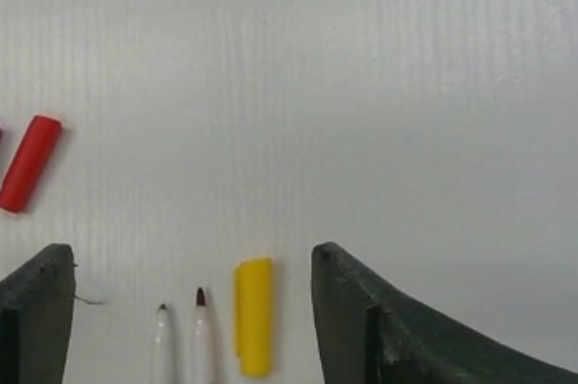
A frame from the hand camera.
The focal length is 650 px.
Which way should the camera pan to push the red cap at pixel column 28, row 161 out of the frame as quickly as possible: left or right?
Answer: Right
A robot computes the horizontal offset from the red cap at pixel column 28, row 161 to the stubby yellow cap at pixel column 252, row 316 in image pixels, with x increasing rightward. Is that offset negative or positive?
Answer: Positive
